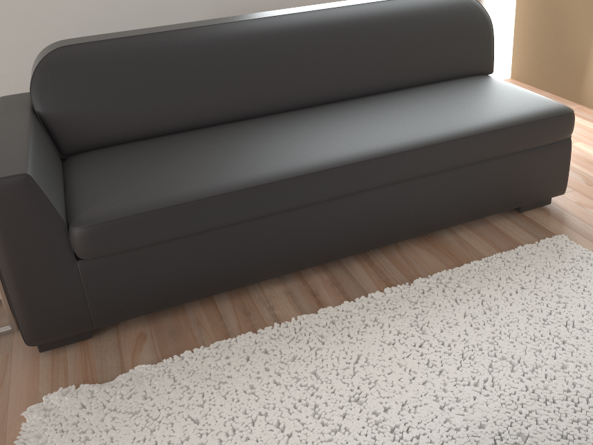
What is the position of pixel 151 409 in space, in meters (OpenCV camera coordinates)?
(-0.41, 0.53, 1.81)

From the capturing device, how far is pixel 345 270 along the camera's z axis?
7.78ft

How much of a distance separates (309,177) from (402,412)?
809mm

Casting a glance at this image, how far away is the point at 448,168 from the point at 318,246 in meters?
0.58

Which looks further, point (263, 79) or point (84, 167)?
point (263, 79)

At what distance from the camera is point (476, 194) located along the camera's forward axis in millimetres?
2437

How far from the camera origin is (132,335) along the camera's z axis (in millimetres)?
2148

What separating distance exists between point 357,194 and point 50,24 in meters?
1.93

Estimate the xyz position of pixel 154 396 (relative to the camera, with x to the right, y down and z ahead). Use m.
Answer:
(-0.41, 0.50, 1.84)

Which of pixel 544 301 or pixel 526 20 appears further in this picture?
pixel 526 20

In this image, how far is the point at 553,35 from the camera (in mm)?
3749

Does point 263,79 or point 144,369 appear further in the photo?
point 263,79

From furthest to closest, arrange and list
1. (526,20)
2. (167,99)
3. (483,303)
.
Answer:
(526,20)
(167,99)
(483,303)

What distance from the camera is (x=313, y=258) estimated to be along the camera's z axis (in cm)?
229

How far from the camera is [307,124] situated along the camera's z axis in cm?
243

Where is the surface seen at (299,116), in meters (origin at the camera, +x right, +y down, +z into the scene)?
(0.01, -0.44, 2.52)

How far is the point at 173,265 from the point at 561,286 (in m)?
1.34

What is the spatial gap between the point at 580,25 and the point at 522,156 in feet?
5.33

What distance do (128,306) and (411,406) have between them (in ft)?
3.21

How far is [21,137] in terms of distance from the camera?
2.05m

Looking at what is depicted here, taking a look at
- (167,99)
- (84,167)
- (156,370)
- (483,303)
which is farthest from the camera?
(167,99)

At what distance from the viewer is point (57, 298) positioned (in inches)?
78.5

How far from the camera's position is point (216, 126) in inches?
98.0
